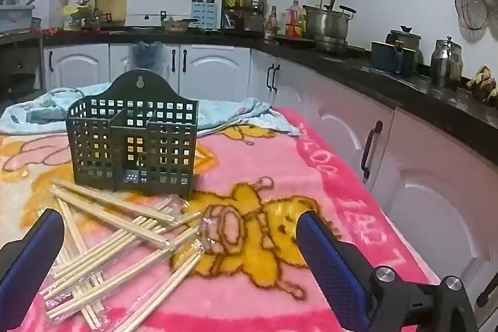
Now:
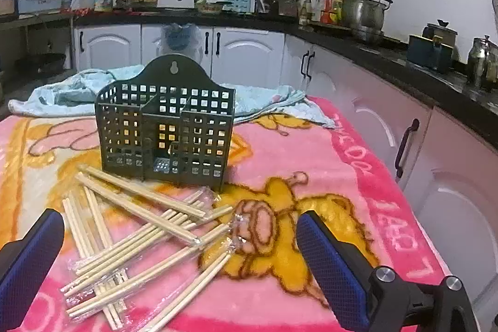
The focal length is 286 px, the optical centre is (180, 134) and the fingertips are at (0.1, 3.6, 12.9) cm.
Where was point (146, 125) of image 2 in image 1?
[115, 137]
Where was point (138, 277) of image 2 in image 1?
[113, 279]
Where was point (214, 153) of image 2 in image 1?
[180, 163]
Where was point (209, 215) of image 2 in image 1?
[178, 220]
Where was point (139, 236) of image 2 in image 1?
[112, 241]
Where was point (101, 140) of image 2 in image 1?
[73, 154]
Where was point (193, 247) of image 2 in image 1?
[164, 250]
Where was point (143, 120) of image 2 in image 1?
[111, 133]
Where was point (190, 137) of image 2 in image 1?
[157, 148]
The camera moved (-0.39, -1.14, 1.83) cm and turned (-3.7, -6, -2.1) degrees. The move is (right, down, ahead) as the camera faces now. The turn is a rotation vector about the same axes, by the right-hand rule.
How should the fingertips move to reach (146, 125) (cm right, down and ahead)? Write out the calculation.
In image 1: (115, 137)
Lens distortion: small
With the camera's turn undone = (115, 137) rotated by (3.7, 6, 2.1) degrees = (146, 117)
Parallax in y = 117 - 125 = -8 px, too small to triangulate
Depth by eye ~ 35.2 cm
Right of the camera = (x - centre x) * depth / focal length = (146 - 180) * 35.2 / 286 = -4.2 cm
Down from the camera = (y - centre y) * depth / focal length = (125 - 134) * 35.2 / 286 = -1.1 cm
Offset = (right, down, depth) - fingertips = (-4.2, -1.1, 35.2) - (0.1, 3.6, 12.9) = (-4.3, -4.7, 22.3) cm
Would the fingertips close on that exact spot? no
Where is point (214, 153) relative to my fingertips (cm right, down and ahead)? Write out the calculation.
In image 1: (180, 163)
Lens distortion: small
With the camera's turn undone = (180, 163) rotated by (3.7, 6, 2.1) degrees = (209, 145)
Parallax in y = 145 - 153 = -8 px, too small to triangulate
Depth by eye ~ 35.0 cm
Right of the camera = (x - centre x) * depth / focal length = (214 - 180) * 35.0 / 286 = 4.2 cm
Down from the camera = (y - centre y) * depth / focal length = (153 - 134) * 35.0 / 286 = 2.3 cm
Offset = (right, down, depth) - fingertips = (4.2, 2.3, 35.0) - (0.1, 3.6, 12.9) = (4.1, -1.3, 22.1) cm
Would the fingertips close on that exact spot? no
